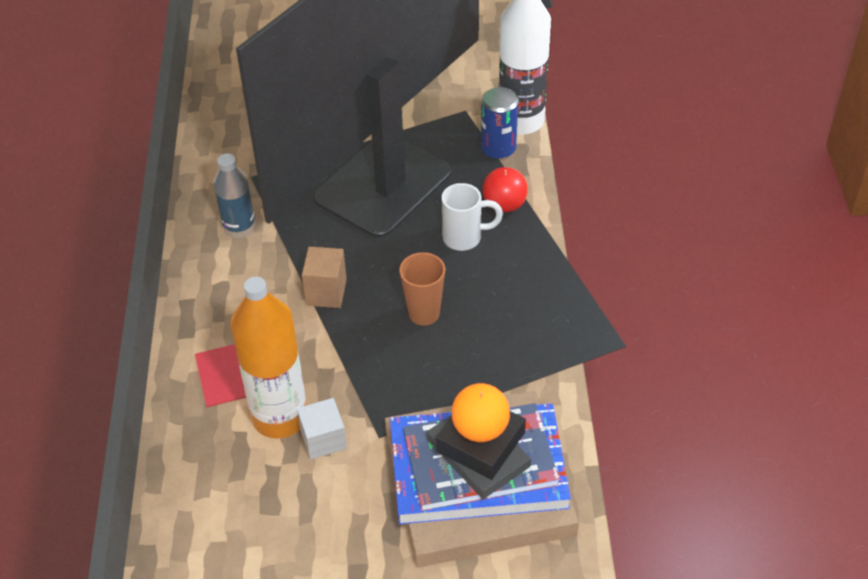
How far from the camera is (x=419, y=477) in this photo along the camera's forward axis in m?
1.854

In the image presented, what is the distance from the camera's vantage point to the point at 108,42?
11.787 ft

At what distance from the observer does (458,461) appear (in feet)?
6.028

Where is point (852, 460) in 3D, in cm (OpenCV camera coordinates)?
(85.6, 35.1, 266.3)

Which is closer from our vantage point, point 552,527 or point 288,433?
point 552,527

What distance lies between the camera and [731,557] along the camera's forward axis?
2.525m

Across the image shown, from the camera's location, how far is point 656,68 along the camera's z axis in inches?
136.82

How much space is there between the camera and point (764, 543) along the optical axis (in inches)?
100.15

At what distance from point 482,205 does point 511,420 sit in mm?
487

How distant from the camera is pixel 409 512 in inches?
72.25

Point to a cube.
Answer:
(322, 428)

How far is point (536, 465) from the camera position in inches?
73.35

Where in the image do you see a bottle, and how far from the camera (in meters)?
(268, 361), 1.853 meters

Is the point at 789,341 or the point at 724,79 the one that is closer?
the point at 789,341

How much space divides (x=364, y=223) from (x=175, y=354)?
0.405 m

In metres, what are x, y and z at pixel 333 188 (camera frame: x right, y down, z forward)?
(-0.181, -0.181, 2.334)

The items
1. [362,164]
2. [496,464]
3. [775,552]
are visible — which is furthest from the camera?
[775,552]

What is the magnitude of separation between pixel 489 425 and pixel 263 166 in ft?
1.827

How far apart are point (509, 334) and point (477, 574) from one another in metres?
0.438
